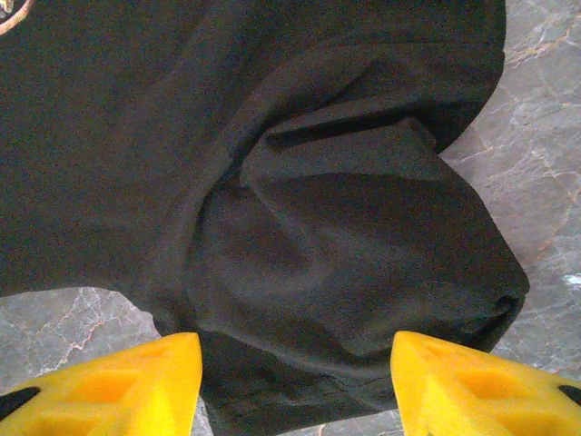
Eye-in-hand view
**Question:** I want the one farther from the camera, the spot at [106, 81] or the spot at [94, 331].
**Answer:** Between the spot at [106, 81] and the spot at [94, 331], the more distant from the lens is the spot at [94, 331].

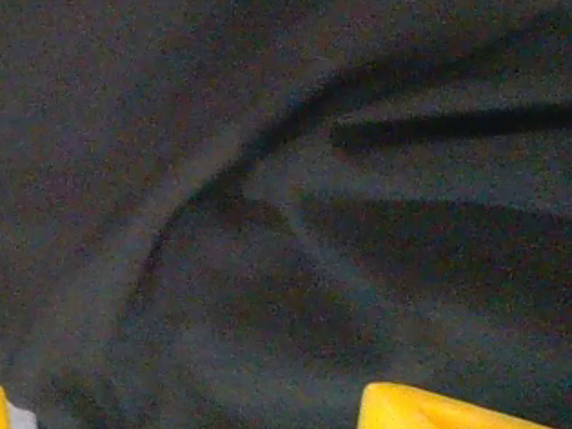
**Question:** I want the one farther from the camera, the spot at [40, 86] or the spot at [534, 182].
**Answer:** Between the spot at [40, 86] and the spot at [534, 182], the more distant from the lens is the spot at [40, 86].

